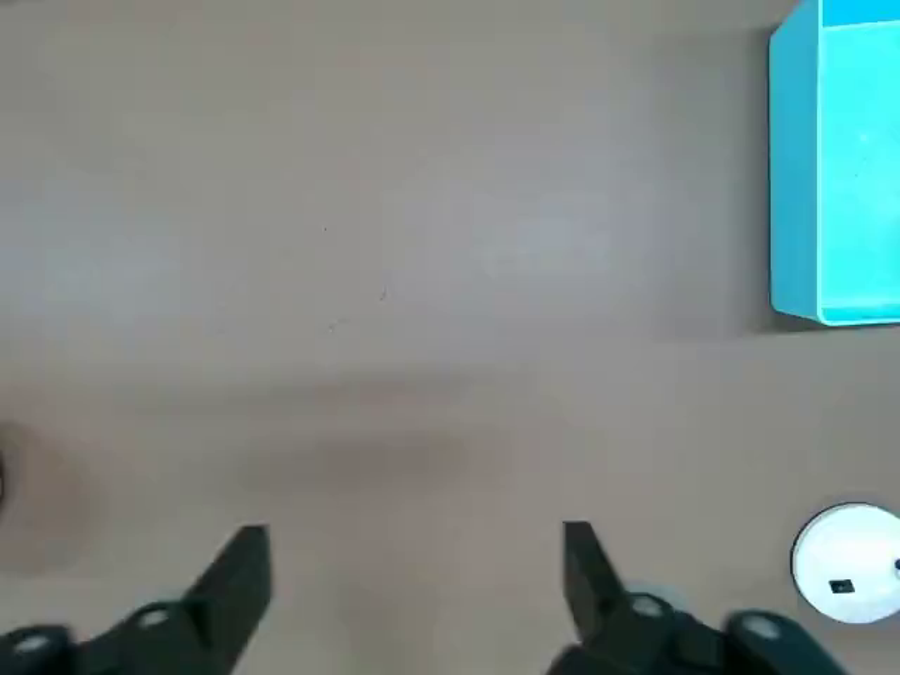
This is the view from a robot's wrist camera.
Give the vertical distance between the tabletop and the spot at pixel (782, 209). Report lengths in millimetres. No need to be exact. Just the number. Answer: 24
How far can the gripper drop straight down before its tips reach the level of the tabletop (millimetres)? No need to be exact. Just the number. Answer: 466
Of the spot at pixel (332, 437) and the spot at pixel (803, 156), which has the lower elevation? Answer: spot at pixel (332, 437)
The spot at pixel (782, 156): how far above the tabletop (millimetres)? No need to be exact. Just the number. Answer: 25
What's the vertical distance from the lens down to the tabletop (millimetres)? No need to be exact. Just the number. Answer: 616
